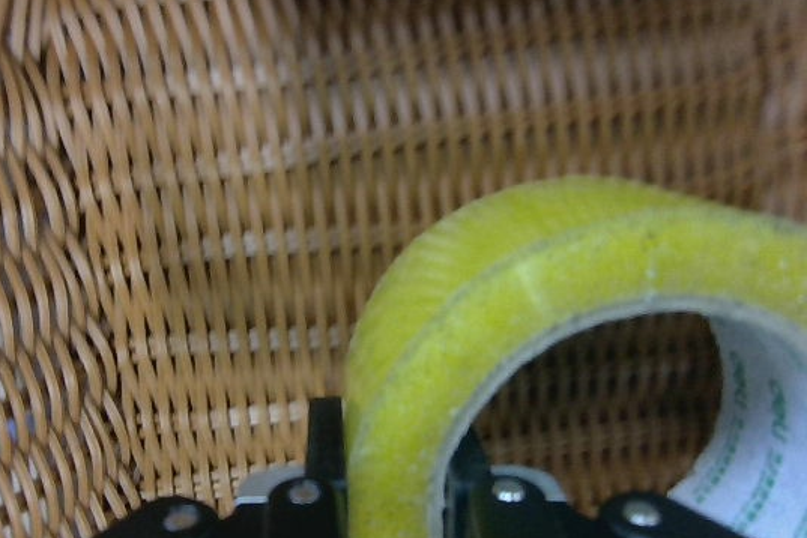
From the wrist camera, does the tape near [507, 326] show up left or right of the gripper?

I'm going with right.

